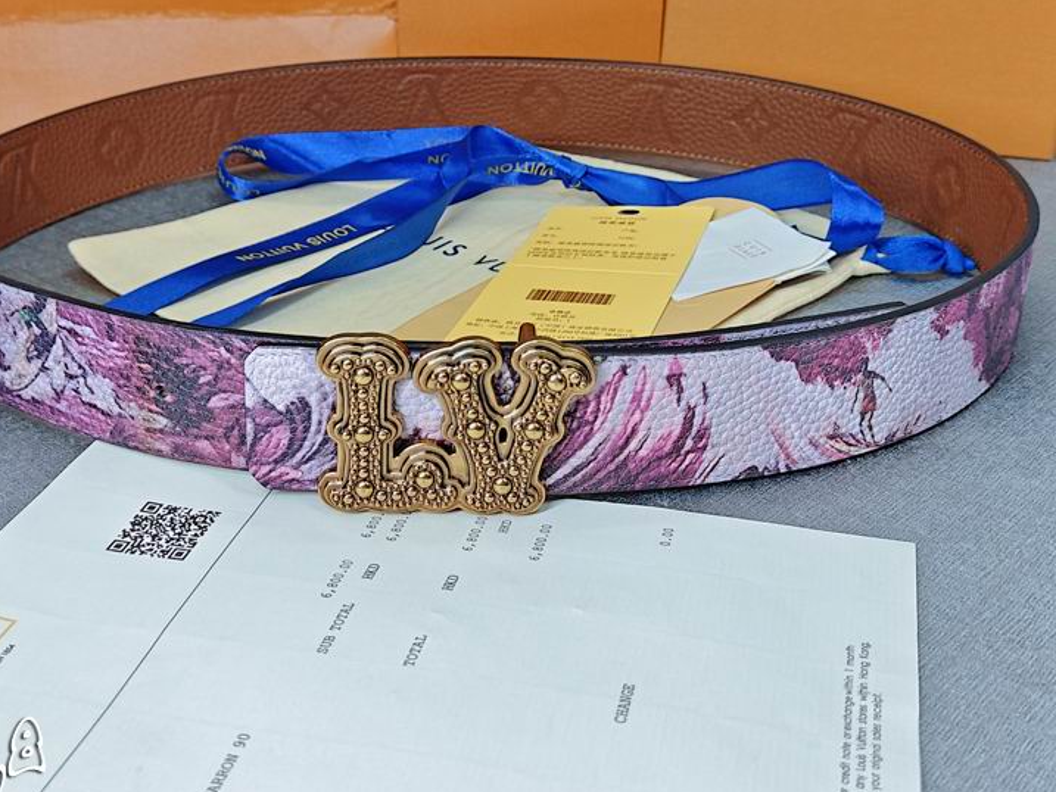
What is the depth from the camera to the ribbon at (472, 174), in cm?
50.8
